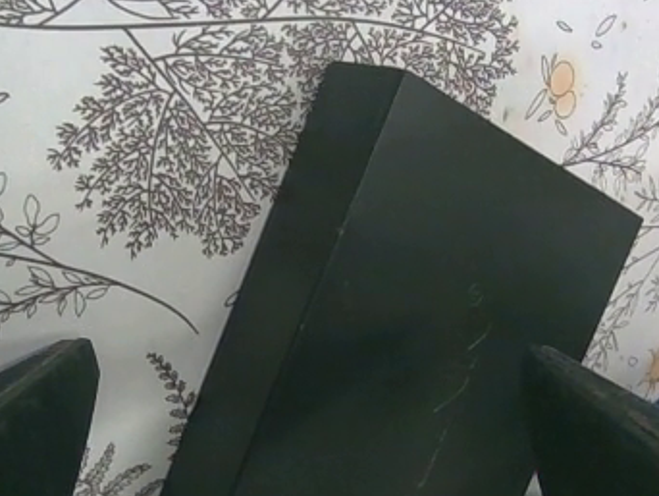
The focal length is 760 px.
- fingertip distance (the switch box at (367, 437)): 30 millimeters
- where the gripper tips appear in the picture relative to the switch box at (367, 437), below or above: above
